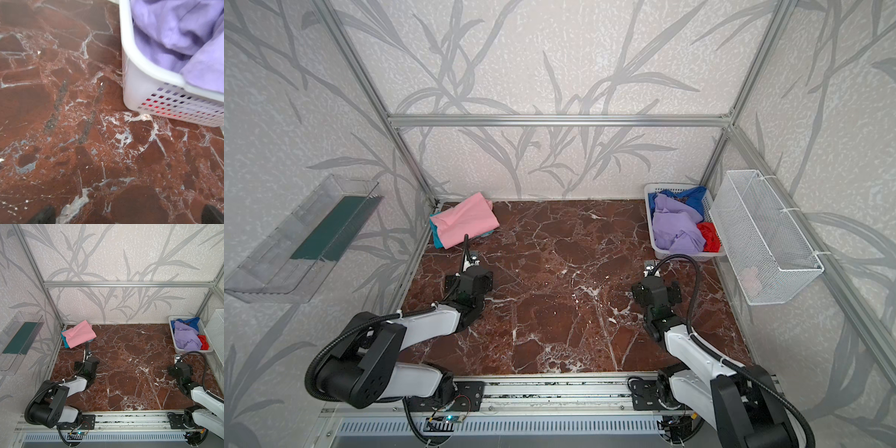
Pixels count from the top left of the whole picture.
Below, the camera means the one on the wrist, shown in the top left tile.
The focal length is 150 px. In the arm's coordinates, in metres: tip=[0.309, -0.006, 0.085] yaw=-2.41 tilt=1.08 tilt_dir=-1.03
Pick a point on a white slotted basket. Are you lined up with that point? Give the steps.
White slotted basket: pixel (127, 50)
Spot straight below the gripper: (101, 219)
Gap right in the picture ≈ -0.008 m (measured in the arm's xy plane; from this camera angle, the point appears right of the landing spot)
Gap up in the picture ≈ 0.117 m
Picture right, in the arm's axes = (cos(yaw), sin(yaw)) = (cos(-2.41), sin(-2.41)) = (-0.744, -0.668)
Picture up, in the arm's axes = (-sin(yaw), cos(yaw)) = (0.668, -0.744)
Move = gap right · picture right + gap up · picture up = -0.008 · (-0.744, -0.668) + 0.117 · (0.668, -0.744) = (0.084, -0.082) m
Target = tip + move = (0.309, -0.006) + (0.084, -0.082) = (0.393, -0.088) m
Distance to move = √(0.084² + (-0.082)²) = 0.117 m
Lined up (within 0.02 m)? 0.117 ≥ 0.02, so no
